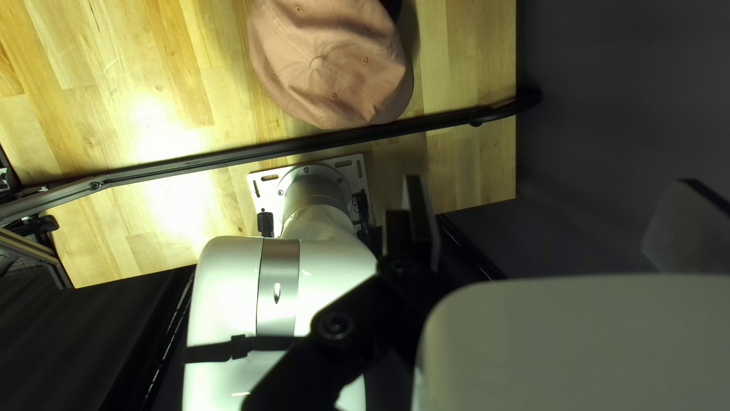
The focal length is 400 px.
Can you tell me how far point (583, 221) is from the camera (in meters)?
0.584

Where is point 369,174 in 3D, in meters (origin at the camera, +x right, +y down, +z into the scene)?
(0.009, -0.060, 0.670)

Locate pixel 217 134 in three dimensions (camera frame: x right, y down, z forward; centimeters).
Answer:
(-22.5, -11.5, 61.4)

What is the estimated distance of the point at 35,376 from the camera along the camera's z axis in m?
1.005

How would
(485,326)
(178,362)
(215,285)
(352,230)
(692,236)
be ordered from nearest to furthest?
(485,326)
(692,236)
(215,285)
(352,230)
(178,362)

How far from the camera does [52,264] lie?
64.7 centimetres

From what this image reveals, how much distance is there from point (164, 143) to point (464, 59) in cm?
48.0

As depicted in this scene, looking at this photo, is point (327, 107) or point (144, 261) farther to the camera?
point (144, 261)

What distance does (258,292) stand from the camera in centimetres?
36.4

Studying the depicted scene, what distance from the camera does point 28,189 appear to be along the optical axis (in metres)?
0.578

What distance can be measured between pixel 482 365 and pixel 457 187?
66.4 centimetres

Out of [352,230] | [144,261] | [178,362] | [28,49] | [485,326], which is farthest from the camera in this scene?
[178,362]

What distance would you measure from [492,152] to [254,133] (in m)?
0.398

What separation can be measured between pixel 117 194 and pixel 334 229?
411 mm

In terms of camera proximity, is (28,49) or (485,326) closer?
(485,326)

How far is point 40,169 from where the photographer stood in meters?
0.592

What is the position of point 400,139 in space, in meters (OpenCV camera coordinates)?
(0.059, -0.116, 0.657)

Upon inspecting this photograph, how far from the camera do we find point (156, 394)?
39.34 inches

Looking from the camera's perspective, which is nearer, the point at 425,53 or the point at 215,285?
the point at 215,285

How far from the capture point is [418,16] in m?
0.599

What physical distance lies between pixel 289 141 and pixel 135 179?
0.777ft

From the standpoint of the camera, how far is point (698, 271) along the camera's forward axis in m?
0.122

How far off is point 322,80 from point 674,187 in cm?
41.1
